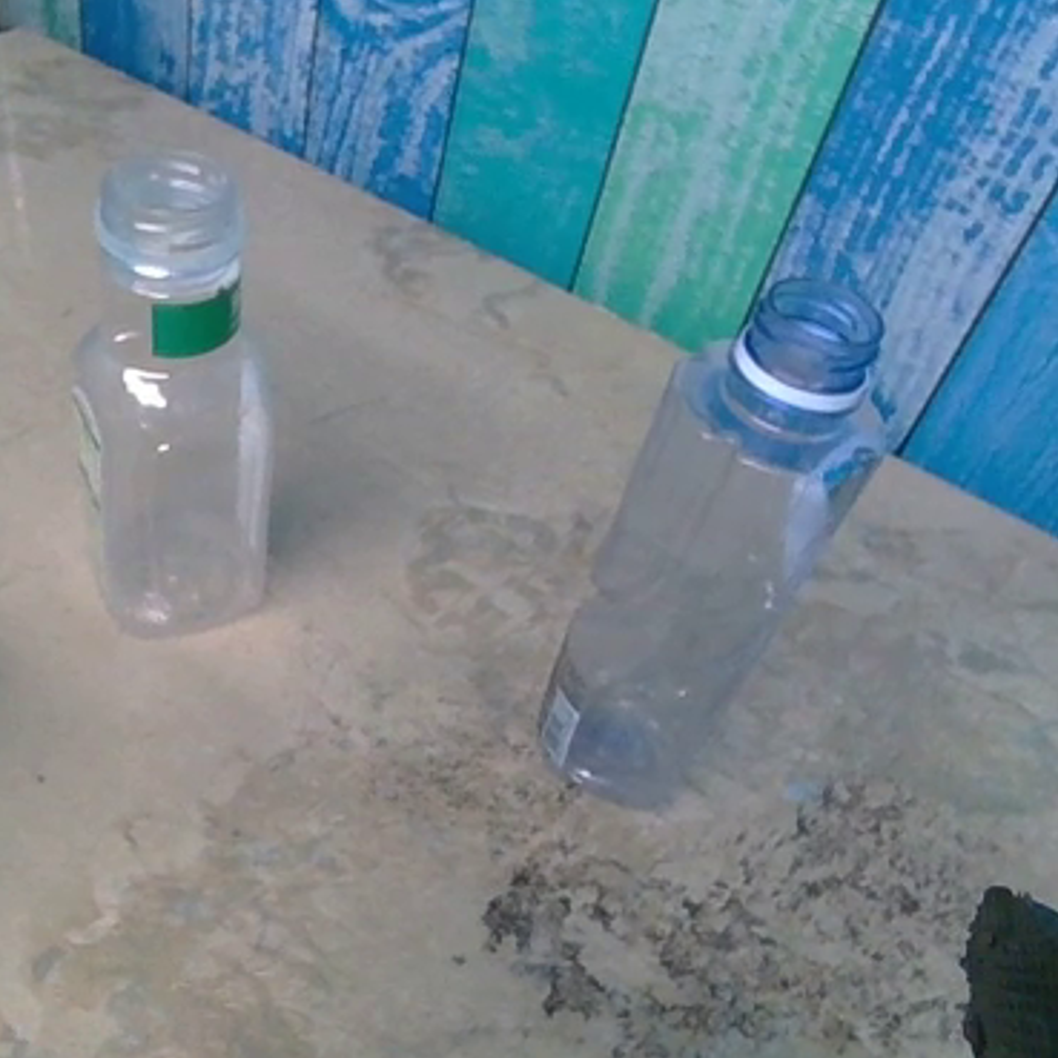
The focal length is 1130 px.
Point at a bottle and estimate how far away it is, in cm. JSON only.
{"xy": [764, 442], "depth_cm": 26.7}
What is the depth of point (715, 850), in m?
0.370
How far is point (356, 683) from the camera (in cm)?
39.9
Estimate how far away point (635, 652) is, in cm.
32.1
